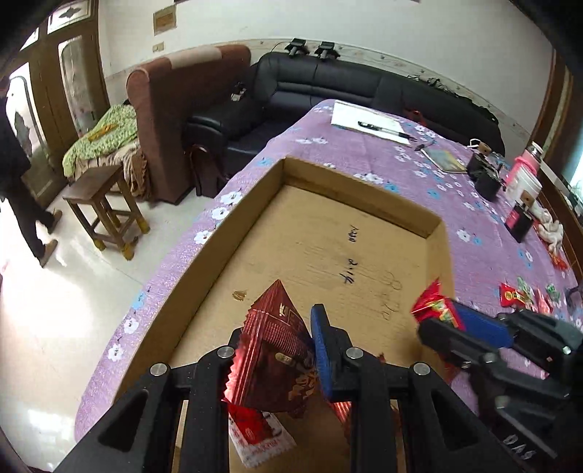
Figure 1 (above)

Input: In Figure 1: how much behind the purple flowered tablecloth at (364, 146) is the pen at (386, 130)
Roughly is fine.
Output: It's 2 inches deeper.
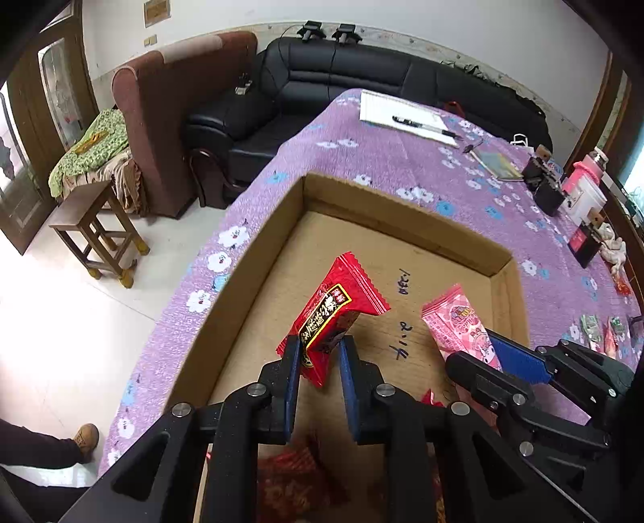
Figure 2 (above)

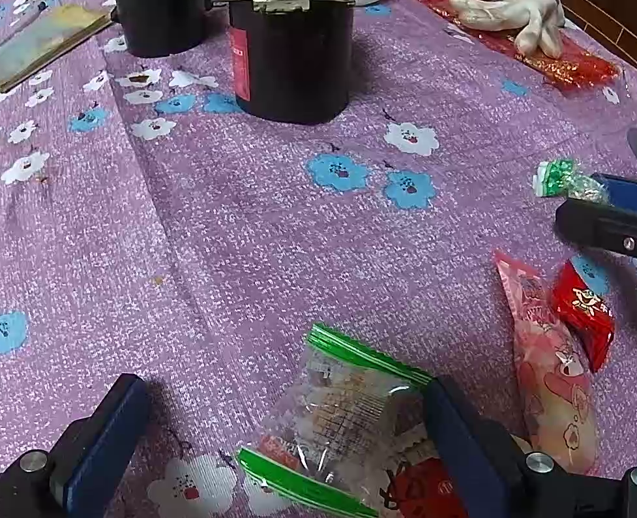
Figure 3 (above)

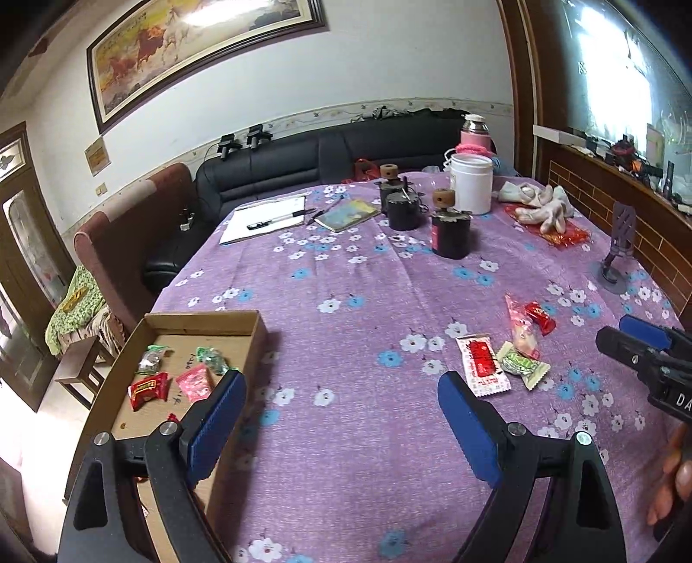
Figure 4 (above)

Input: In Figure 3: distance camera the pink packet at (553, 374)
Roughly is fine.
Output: About 4 inches.
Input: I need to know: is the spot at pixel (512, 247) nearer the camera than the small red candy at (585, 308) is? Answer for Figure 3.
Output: No.
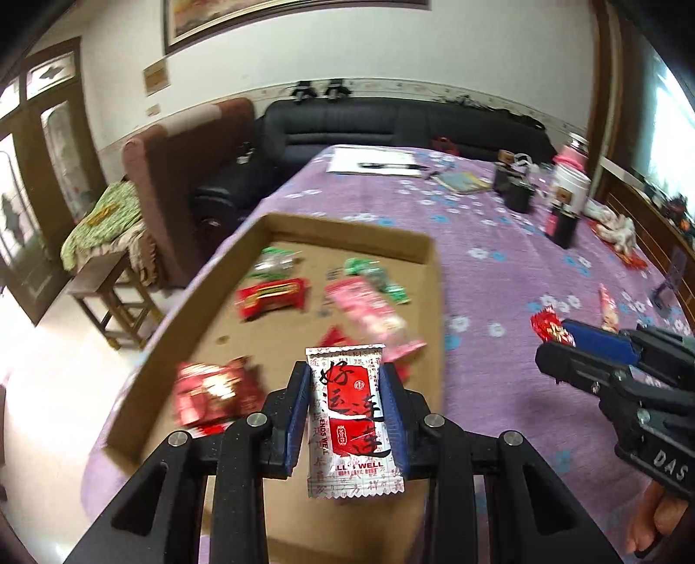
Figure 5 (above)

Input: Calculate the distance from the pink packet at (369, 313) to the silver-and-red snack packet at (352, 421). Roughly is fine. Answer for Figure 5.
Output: That's roughly 5 inches.
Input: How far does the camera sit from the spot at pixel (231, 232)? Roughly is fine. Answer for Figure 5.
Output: Depth: 48 inches.
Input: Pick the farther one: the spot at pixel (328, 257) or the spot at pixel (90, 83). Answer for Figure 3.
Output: The spot at pixel (90, 83).
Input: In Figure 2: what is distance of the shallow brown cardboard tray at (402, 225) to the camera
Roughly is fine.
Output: About 8 inches.
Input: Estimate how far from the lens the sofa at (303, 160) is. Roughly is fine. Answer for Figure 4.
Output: I'd say 51 inches.
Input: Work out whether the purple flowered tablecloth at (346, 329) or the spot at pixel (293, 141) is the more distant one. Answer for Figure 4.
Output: It's the spot at pixel (293, 141).
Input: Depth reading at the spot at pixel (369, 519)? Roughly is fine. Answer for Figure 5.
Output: I'd say 5 inches.
